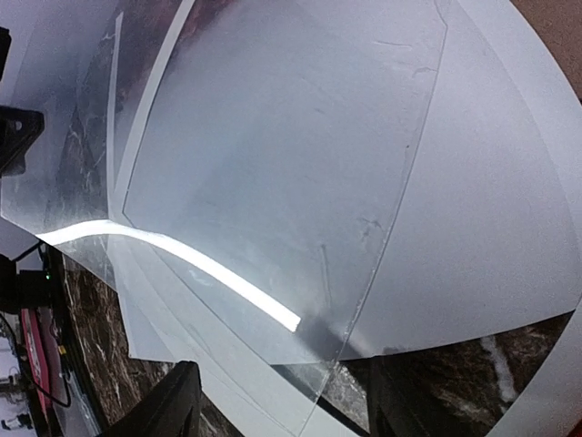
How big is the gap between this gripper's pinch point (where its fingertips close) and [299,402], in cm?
3.1

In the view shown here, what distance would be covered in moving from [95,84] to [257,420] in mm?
429

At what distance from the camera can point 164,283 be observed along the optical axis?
0.178 meters

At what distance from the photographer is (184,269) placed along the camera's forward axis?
0.165 meters

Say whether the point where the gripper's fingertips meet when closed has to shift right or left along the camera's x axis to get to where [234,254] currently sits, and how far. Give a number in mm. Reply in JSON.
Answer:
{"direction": "left", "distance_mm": 22}

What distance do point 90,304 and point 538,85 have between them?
38.8 centimetres

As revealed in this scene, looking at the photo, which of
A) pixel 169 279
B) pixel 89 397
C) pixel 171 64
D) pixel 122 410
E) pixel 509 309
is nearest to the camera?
pixel 509 309

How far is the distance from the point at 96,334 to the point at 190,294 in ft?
0.675

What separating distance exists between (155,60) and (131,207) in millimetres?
119

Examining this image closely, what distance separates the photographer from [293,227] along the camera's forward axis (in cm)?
12.0

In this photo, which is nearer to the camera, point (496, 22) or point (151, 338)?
point (496, 22)

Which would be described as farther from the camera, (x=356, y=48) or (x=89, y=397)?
(x=89, y=397)

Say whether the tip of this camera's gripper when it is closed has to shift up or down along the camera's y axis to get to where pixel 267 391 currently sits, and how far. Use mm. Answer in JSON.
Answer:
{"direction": "down", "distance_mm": 25}

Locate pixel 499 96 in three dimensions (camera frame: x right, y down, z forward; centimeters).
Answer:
(6.5, -3.7, 7.3)

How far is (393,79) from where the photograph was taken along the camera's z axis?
0.314 ft

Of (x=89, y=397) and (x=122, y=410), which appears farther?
(x=89, y=397)

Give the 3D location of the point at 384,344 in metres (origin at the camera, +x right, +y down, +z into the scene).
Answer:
(0.034, 0.041, 0.094)

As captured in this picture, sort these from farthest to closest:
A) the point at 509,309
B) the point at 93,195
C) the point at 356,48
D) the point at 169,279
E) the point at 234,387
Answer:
the point at 93,195 > the point at 169,279 > the point at 234,387 > the point at 356,48 > the point at 509,309

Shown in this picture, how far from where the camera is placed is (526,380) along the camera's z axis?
0.211 ft

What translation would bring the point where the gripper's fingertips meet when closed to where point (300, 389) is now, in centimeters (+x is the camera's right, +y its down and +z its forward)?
(0.7, 1.7, 2.0)

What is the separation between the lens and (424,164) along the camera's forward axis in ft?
0.292

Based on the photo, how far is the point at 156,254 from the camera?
0.185 m

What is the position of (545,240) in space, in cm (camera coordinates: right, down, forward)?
(7.2, 0.6, 6.5)

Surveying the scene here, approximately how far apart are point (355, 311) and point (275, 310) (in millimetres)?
35

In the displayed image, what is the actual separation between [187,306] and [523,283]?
0.155 metres

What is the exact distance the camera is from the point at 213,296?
14.8 cm

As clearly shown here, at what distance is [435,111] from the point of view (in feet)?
0.284
